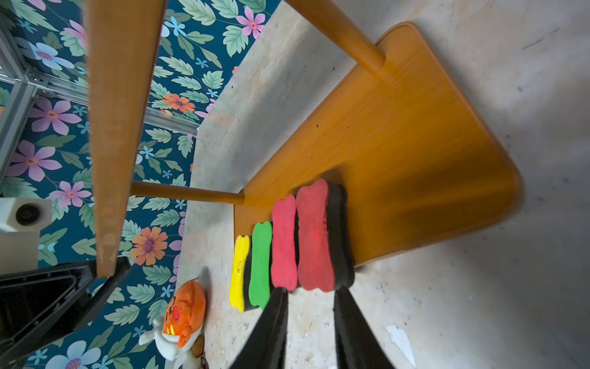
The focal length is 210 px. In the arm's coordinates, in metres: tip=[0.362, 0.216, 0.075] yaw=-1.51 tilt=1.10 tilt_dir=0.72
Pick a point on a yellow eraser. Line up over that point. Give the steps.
Yellow eraser: at (242, 241)
Where the gripper would land: (382, 284)
Offset right in the picture ~ -0.153 m
Offset up in the picture ~ 0.029 m
Picture right, in the arm's axes = (cos(yaw), sin(yaw)) = (cos(-1.51), sin(-1.51)) = (0.061, -0.998)
Picture up, in the arm's axes = (-sin(yaw), cos(yaw)) = (0.998, 0.061)
Move = offset right * picture right + offset up * picture up = -0.153 * (0.061, -0.998) + 0.029 * (0.998, 0.061) = (0.020, 0.154) m
Goal = tip + move = (0.362, 0.216) + (0.020, 0.154) = (0.382, 0.370) m
Length of the move = sqrt(0.020**2 + 0.154**2) = 0.155 m
Already lined up (within 0.02 m)? 0.155 >= 0.02, so no
